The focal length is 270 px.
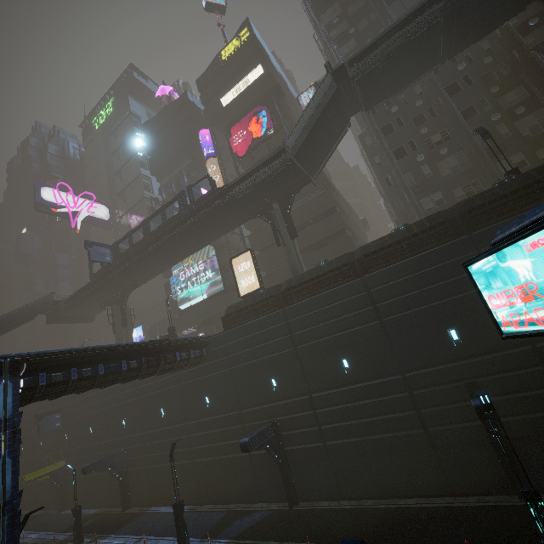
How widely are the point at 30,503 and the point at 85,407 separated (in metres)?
17.7

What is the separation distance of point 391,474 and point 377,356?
20.8 feet

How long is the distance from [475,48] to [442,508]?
3643cm

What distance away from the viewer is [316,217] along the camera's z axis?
3250 centimetres

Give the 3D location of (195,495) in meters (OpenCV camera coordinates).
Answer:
(-6.16, 17.92, 21.77)

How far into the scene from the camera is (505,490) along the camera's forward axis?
41.7 feet

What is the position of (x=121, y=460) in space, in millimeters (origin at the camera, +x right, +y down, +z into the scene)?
(-14283, 17824, 25750)

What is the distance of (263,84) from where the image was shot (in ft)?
128

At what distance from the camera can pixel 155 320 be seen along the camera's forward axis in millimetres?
49594

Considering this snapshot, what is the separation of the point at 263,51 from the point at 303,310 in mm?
40621

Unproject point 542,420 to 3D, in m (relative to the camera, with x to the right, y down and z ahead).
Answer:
(12.18, 6.68, 12.24)

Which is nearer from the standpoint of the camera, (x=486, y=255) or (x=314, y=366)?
(x=486, y=255)

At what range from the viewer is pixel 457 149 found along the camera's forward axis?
2527 centimetres

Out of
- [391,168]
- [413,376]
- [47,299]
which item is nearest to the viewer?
[413,376]

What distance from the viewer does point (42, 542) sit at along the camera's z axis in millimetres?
23219

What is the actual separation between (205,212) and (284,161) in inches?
356

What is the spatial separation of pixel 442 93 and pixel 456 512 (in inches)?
1226

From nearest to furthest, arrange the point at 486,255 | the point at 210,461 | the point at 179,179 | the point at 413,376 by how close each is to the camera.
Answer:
the point at 486,255, the point at 413,376, the point at 210,461, the point at 179,179

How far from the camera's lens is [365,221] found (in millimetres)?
45688

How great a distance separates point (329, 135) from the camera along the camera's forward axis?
934 inches

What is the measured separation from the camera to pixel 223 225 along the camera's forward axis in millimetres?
28734

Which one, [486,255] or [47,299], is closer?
[486,255]

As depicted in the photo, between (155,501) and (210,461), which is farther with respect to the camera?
(155,501)
